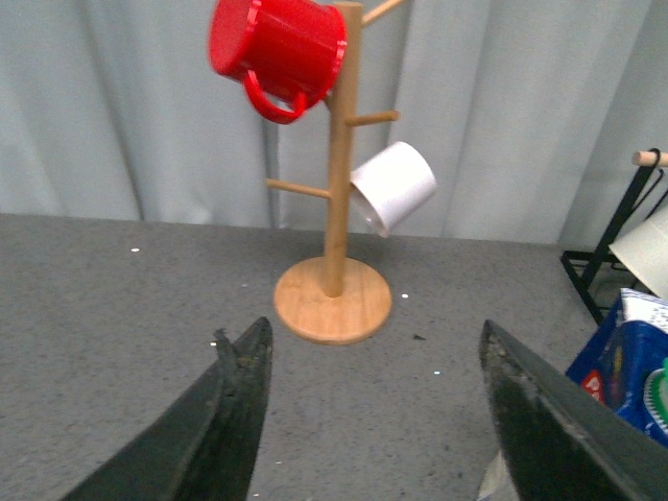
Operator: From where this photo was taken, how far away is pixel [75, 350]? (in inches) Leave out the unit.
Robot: 15.7
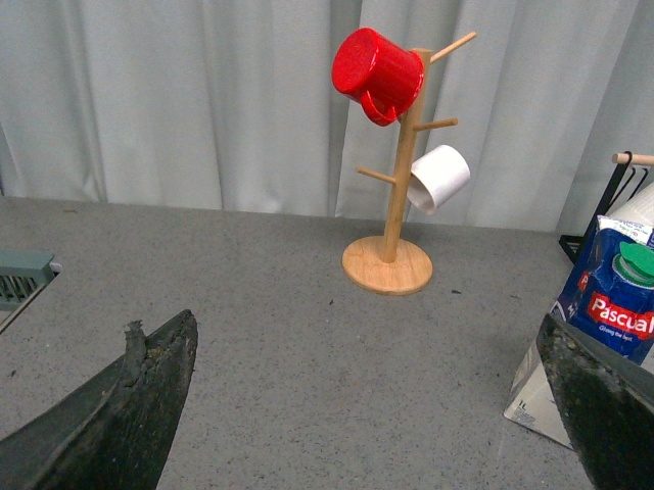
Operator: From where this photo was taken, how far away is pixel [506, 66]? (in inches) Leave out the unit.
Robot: 22.8
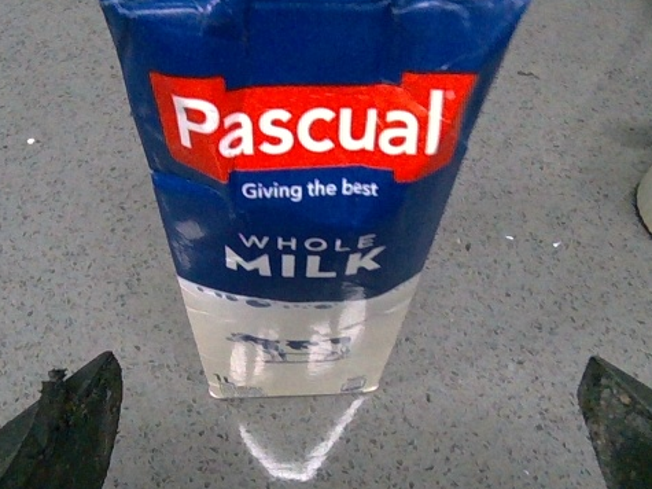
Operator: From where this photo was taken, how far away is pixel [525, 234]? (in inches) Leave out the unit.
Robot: 11.7
